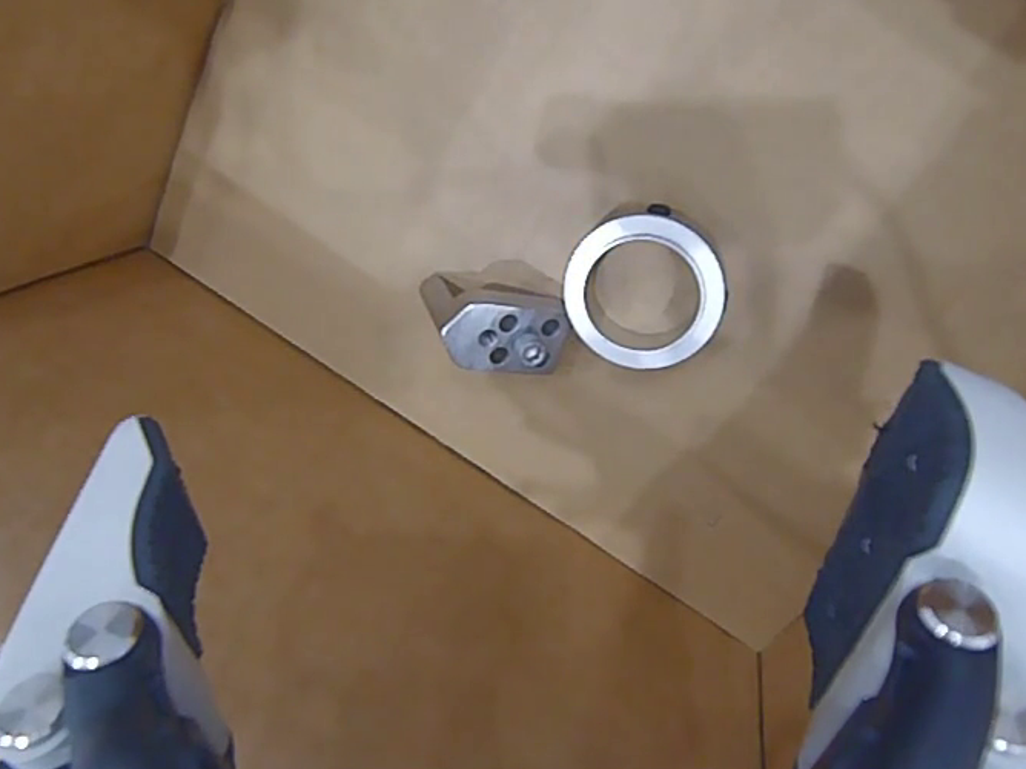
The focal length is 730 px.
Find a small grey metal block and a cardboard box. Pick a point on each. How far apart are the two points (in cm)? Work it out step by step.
Small grey metal block: at (492, 329), depth ≈ 23.8 cm
Cardboard box: at (36, 160), depth ≈ 21.0 cm
Offset in the image plane ≈ 14.0 cm
Depth offset = 23.8 - 21.0 = 2.8 cm
Distance = √(offset in the image plane² + depth offset²) = √(14.0² + 2.8²) = 14.3 cm
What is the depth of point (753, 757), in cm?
24.5
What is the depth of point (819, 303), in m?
0.229
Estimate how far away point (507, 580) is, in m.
0.250
